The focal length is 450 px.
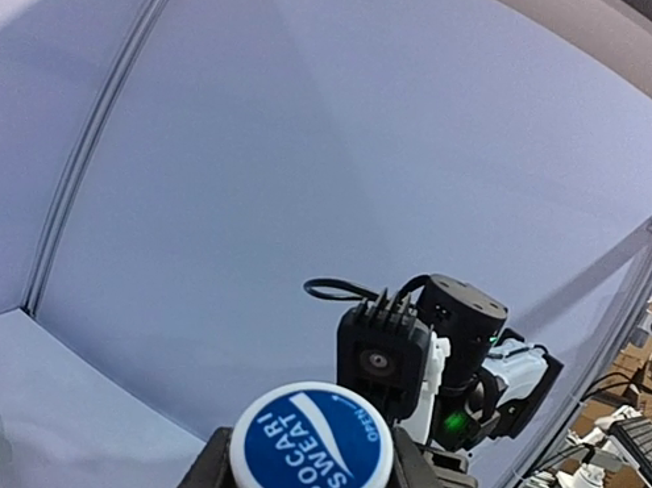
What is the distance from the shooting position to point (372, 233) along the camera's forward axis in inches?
28.76

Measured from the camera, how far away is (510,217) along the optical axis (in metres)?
0.702

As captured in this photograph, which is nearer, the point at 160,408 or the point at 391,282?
the point at 391,282

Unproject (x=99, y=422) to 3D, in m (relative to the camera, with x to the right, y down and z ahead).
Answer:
(-0.368, 0.299, 0.633)

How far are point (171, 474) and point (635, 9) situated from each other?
2743 millimetres

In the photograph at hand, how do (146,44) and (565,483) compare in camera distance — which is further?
(565,483)

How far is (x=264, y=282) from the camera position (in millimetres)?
757

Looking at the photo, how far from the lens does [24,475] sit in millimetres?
449

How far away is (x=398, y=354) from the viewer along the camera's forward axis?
6.52 inches

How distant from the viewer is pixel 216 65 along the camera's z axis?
73.1cm

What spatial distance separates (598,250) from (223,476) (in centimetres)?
79.1

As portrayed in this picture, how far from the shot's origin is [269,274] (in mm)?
754

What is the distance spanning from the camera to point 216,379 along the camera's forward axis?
2.567ft

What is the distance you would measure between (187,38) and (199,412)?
69.9 cm

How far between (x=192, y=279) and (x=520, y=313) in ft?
1.886

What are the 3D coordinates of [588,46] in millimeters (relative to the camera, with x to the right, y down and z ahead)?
(1330, -968, 1838)

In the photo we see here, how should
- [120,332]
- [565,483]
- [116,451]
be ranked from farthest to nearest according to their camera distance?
[565,483] → [120,332] → [116,451]

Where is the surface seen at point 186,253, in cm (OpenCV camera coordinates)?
(-24.7, 1.8, 76.8)

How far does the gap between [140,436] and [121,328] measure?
0.226 metres

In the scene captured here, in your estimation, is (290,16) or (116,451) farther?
(290,16)

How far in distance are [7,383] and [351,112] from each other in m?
0.726

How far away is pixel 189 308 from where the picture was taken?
0.777 metres

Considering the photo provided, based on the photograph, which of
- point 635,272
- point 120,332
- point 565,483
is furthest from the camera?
point 565,483
